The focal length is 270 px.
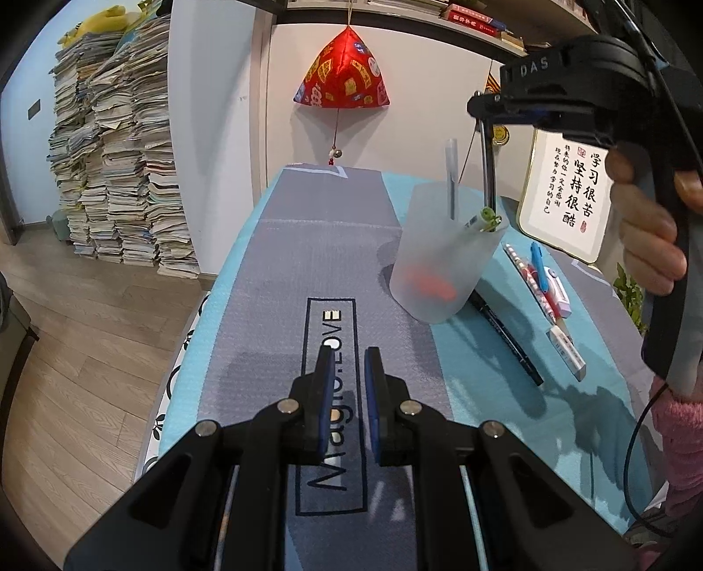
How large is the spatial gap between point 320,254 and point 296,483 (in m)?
0.20

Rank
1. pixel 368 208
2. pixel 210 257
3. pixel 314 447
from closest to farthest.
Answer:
pixel 314 447 → pixel 368 208 → pixel 210 257

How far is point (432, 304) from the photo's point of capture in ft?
0.66

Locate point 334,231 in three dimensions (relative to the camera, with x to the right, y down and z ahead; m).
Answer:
(-0.021, -0.061, 0.292)

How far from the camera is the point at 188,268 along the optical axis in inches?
35.02

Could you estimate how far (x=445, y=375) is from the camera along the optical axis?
18.2 cm

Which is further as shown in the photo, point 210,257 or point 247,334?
point 210,257

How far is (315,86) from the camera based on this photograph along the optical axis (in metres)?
0.41

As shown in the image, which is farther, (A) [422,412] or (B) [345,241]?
(B) [345,241]

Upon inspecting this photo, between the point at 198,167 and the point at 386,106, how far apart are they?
1.607 ft

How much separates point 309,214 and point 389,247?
105 millimetres

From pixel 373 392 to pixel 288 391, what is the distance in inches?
3.62

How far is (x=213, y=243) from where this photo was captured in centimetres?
73.6

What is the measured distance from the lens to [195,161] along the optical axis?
548 mm

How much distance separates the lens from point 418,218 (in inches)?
6.88

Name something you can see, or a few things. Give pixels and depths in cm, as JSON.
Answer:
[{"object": "red-and-white patterned pen", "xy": [532, 283], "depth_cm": 26.5}, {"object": "green-capped pen", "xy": [485, 216], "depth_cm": 13.7}, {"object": "black marker", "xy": [504, 337], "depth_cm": 20.9}, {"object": "grey pen", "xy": [451, 175], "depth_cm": 19.3}, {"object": "frosted translucent plastic pen cup", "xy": [443, 258], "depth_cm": 17.3}, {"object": "grey-and-turquoise desk mat", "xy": [280, 272], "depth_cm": 23.5}]

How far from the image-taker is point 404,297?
0.22 m

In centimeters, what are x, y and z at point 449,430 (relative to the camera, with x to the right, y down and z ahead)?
(2.7, 4.1, 6.6)
